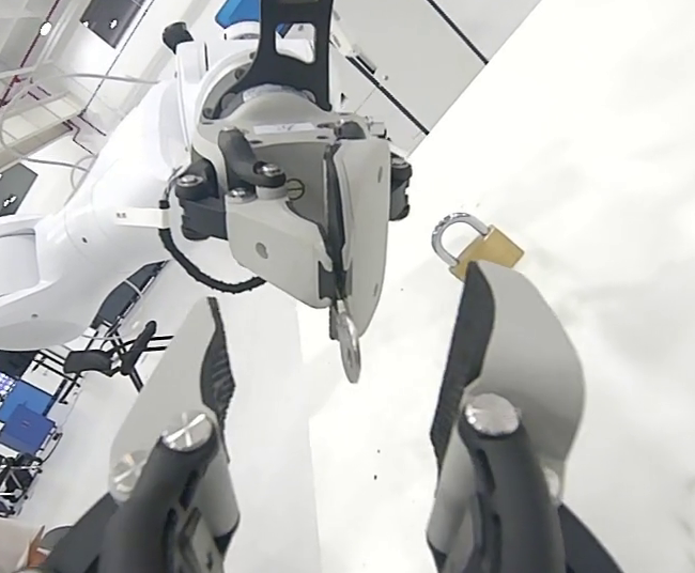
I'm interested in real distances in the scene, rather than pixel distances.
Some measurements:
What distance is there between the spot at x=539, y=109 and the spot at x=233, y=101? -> 32.7 cm
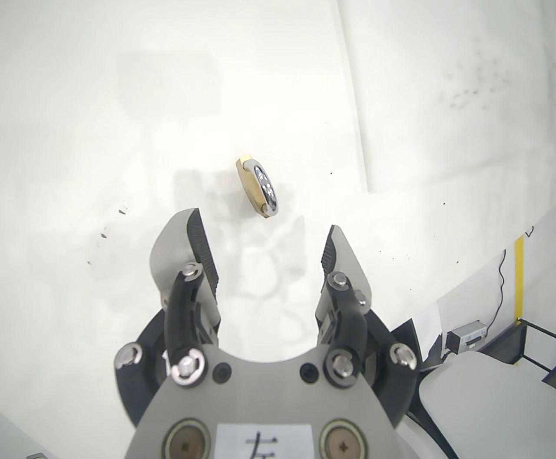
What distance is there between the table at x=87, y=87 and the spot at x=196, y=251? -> 14.6 cm
